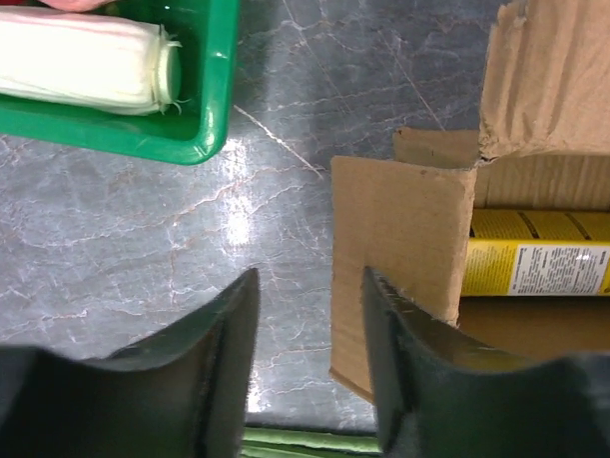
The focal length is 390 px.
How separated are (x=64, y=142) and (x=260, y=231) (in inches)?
4.77

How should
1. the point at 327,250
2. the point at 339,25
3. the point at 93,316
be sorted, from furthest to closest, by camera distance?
the point at 93,316 > the point at 327,250 > the point at 339,25

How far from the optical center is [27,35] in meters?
0.174

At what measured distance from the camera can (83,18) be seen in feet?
0.580

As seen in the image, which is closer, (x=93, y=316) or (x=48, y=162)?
(x=48, y=162)

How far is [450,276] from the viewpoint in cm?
12.7

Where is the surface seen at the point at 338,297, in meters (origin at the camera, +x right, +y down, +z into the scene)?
(0.015, 0.029, 0.169)

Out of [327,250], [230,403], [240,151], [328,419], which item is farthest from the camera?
[328,419]

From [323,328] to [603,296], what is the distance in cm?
18.3

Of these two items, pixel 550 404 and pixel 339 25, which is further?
pixel 339 25

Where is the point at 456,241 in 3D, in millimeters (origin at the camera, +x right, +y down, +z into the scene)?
(48, 4, 123)

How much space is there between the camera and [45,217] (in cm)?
26.3

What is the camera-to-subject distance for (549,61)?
0.332ft

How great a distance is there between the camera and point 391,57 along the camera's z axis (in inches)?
8.87

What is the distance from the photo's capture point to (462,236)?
0.122 metres

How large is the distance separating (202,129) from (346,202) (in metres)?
0.078

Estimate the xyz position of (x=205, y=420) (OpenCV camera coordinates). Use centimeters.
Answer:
(-2.0, 3.8, 7.7)

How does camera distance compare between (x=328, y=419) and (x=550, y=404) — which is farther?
(x=328, y=419)

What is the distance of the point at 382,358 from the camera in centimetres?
10.5

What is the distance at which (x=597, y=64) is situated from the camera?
100 mm

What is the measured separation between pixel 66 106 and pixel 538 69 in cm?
21.0

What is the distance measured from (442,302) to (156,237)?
20.0 cm

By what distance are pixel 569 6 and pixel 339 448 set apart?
0.321m
